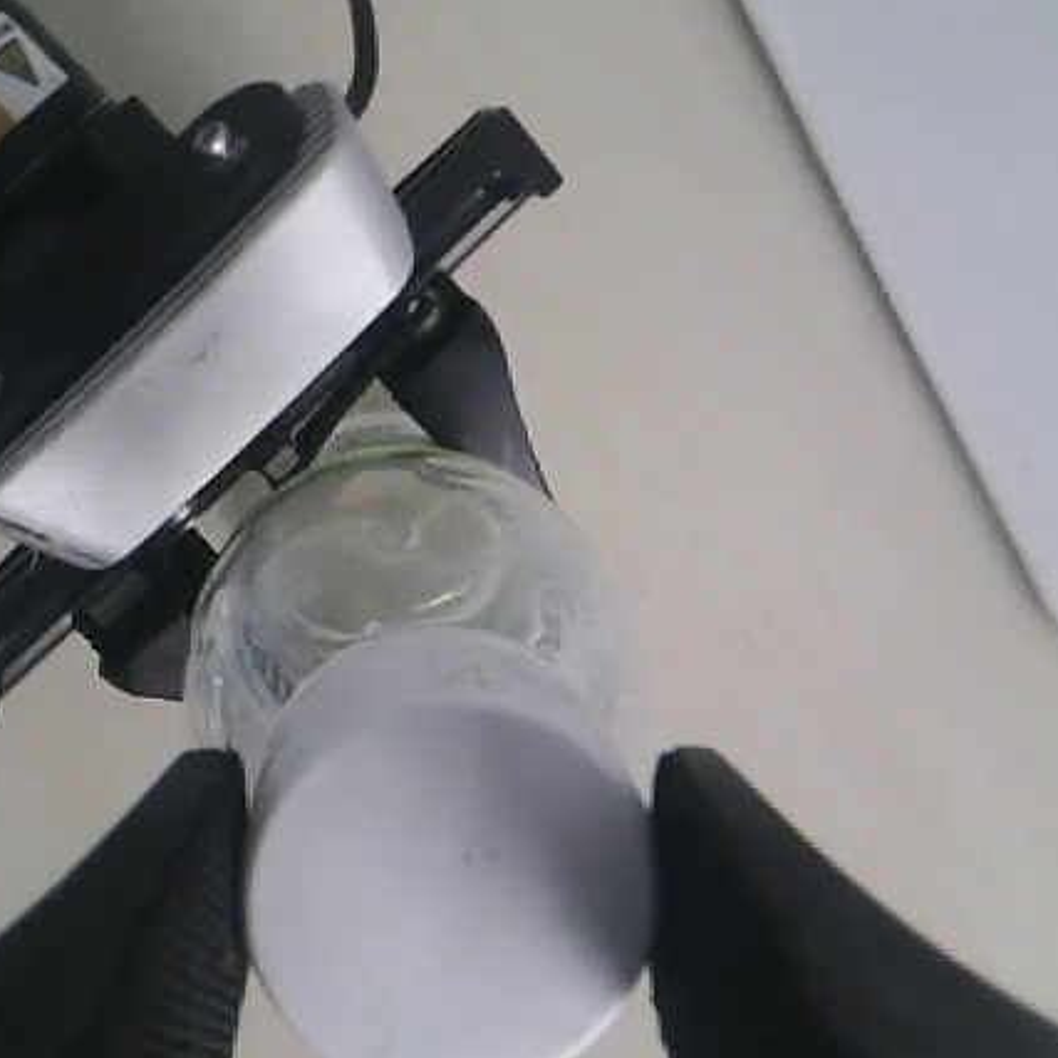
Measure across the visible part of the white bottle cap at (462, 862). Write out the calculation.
Real size ≈ 3.4 cm
Opposite edges: (249, 862), (650, 862)
Size in pixels = 650 - 249 = 401 px
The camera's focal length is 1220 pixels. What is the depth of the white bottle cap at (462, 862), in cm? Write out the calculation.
Depth = focal length * real size / size in pixels = 1220 * 3.4 / 401 = 10.3 cm
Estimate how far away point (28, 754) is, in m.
0.318
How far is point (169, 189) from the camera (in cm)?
16.0
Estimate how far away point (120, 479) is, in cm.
16.3
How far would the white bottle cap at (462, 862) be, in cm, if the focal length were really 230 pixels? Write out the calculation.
Depth = focal length * real size / size in pixels = 230 * 3.4 / 401 = 2.0 cm
